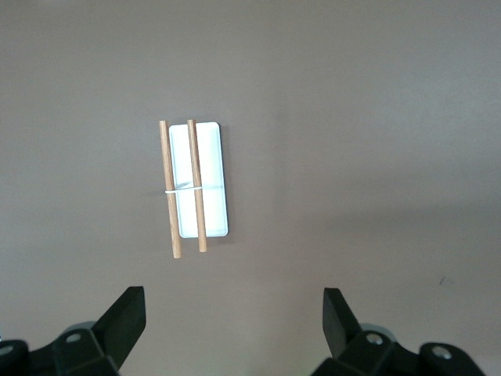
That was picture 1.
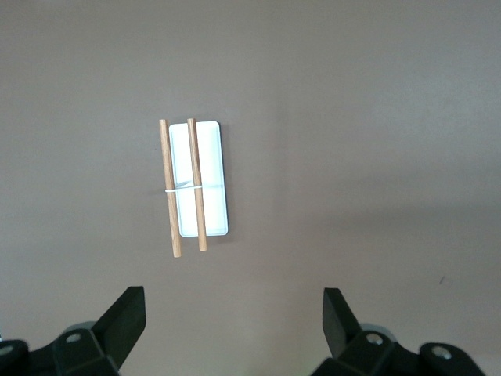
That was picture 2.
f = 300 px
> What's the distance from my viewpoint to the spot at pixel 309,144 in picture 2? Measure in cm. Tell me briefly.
Estimated at 62.2 cm.
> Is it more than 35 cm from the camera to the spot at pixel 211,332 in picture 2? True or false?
True.
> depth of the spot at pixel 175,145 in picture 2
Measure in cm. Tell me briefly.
Roughly 63.9 cm.
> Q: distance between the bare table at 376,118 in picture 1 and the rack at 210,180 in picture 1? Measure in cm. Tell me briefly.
My estimate is 36.1 cm.
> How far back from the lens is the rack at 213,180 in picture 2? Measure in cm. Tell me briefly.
It's 63.9 cm away.
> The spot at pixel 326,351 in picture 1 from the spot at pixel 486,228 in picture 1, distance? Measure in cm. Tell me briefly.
Somewhere around 42.7 cm.
